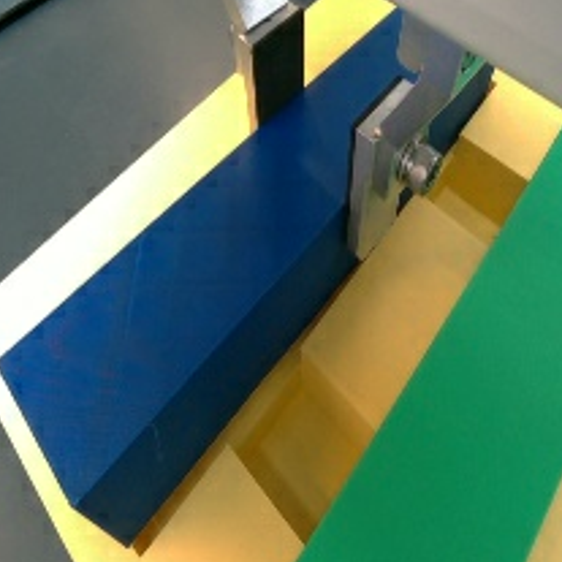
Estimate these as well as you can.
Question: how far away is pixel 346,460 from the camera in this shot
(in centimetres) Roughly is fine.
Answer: around 15 centimetres

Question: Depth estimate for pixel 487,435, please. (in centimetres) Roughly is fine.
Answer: around 10 centimetres

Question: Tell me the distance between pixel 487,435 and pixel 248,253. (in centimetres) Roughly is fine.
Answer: around 8 centimetres

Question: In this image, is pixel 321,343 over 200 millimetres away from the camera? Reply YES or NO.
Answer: NO

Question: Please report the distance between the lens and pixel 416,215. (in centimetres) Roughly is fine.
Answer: around 16 centimetres

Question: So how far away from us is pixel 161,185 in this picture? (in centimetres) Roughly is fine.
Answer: around 18 centimetres

